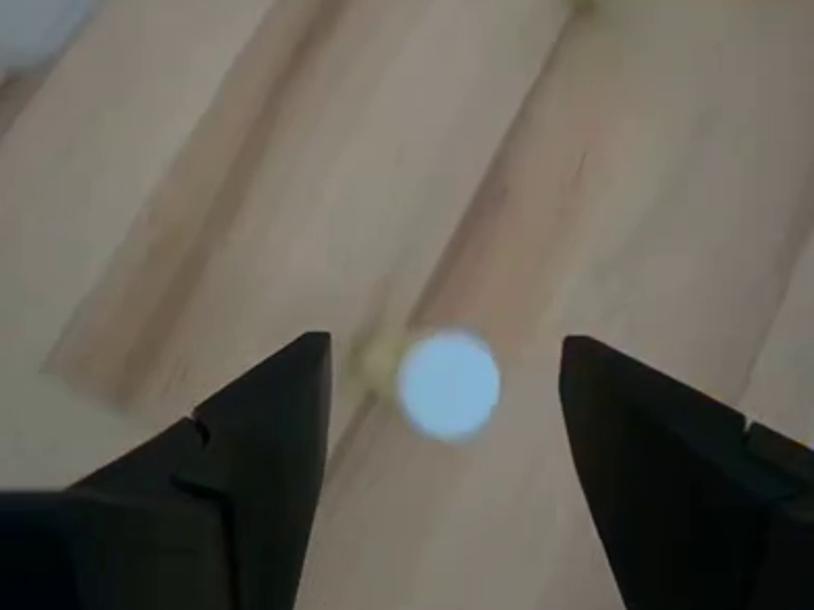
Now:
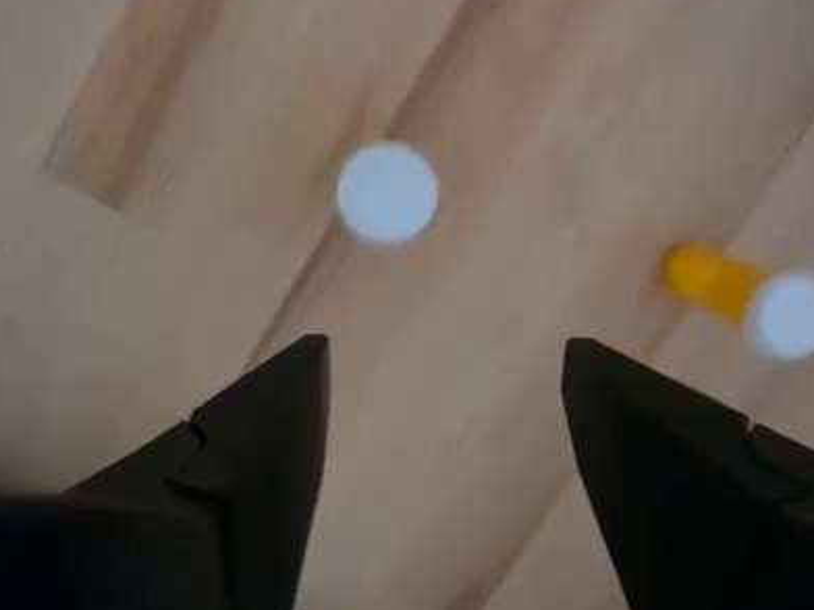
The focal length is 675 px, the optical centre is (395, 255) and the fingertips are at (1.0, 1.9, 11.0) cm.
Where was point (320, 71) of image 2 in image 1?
[344, 263]
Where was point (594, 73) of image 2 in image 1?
[596, 259]
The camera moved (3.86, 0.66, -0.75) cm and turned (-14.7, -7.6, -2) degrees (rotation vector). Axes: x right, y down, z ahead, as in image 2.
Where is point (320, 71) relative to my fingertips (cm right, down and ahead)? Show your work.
Match in image 1: (344, 263)
Lens distortion: small
Without the rotation = (344, 263) rotated by (14.7, 7.6, 2) degrees = (437, 86)
Parallax in x = 437 - 320 = 117 px
Pixels from centre = 437 - 395 = 42 px
Depth = (focal length * move right - pixels from centre * move ahead) / parallax = (675 * 3.86 - 42 * (-0.75)) / 117 = (2605.5 - (-31.5)) / 117 = 2637 / 117 = 22.5 cm
Right of the camera = (x - centre x) * depth / focal length = (320 - 395) * 22.5 / 675 = -2.5 cm
Down from the camera = (y - centre y) * depth / focal length = (71 - 255) * 22.5 / 675 = -6.1 cm
Offset = (right, down, depth) - fingertips = (-2.5, -6.1, 22.5) - (1.0, 1.9, 11.0) = (-3.5, -8.0, 11.5) cm
Would the fingertips close on that exact spot? no
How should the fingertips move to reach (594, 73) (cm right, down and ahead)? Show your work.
Match in image 1: (596, 259)
Lens distortion: small
Without the rotation = (596, 259) rotated by (14.7, 7.6, 2) degrees = (710, 87)
Parallax in x = 710 - 594 = 116 px
Pixels from centre = 710 - 395 = 315 px
Depth = (focal length * move right - pixels from centre * move ahead) / parallax = (675 * 3.86 - 315 * (-0.75)) / 116 = (2605.5 - (-236.25)) / 116 = 2841.75 / 116 = 24.5 cm
Right of the camera = (x - centre x) * depth / focal length = (594 - 395) * 24.5 / 675 = 7.2 cm
Down from the camera = (y - centre y) * depth / focal length = (73 - 255) * 24.5 / 675 = -6.6 cm
Offset = (right, down, depth) - fingertips = (7.2, -6.6, 24.5) - (1.0, 1.9, 11.0) = (6.2, -8.5, 13.5) cm
Would the fingertips close on that exact spot? no
